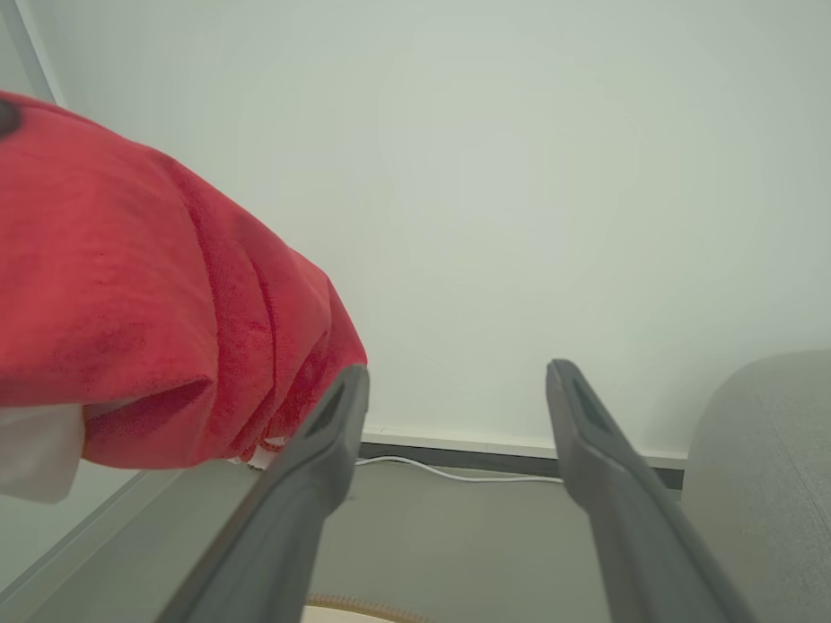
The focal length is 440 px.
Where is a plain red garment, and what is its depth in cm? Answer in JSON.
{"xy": [102, 289], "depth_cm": 11.8}
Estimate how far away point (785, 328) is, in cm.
57.7
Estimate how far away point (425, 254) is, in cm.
66.8
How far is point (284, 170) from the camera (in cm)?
66.3
